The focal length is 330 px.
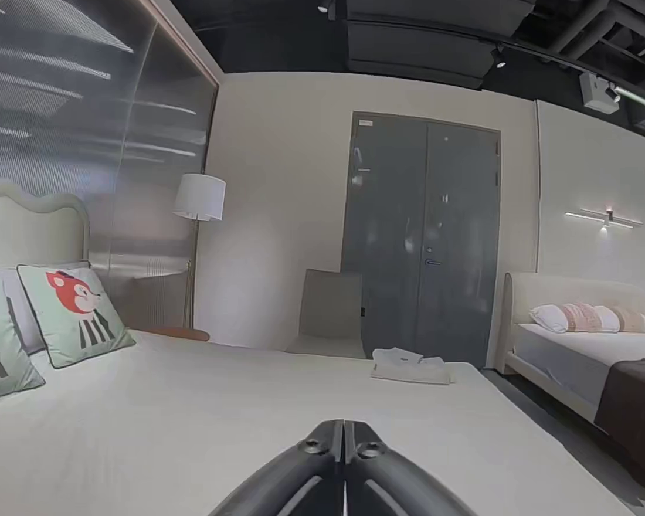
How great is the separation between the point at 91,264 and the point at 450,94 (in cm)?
328.7

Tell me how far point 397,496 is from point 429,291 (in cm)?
296.6

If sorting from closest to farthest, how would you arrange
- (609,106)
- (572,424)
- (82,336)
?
1. (82,336)
2. (572,424)
3. (609,106)

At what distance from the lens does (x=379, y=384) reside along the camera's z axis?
104.4cm

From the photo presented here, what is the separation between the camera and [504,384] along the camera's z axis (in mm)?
2437

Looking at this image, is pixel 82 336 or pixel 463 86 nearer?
pixel 82 336

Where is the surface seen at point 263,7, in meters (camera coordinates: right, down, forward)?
(-0.722, -2.821, 3.069)

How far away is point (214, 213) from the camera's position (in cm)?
235.8

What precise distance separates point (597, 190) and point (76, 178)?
4.408 meters

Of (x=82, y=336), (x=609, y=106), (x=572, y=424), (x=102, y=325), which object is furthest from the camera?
(x=609, y=106)

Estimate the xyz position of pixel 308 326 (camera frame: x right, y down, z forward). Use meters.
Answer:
(-0.088, 0.419, 2.027)

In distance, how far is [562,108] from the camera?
2.750 m

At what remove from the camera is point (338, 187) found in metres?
2.948

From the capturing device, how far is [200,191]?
7.365 feet

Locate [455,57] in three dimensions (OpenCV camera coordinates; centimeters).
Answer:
(112.6, -179.0, 245.4)

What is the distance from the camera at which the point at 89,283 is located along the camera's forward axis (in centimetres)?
116.5

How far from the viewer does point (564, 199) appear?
2.727 meters

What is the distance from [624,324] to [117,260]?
4026 mm

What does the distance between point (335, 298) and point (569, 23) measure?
349.1 cm

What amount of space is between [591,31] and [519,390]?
3.567 m

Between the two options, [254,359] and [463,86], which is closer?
[254,359]

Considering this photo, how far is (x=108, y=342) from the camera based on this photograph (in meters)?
1.084

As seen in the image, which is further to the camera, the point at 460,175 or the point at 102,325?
the point at 460,175
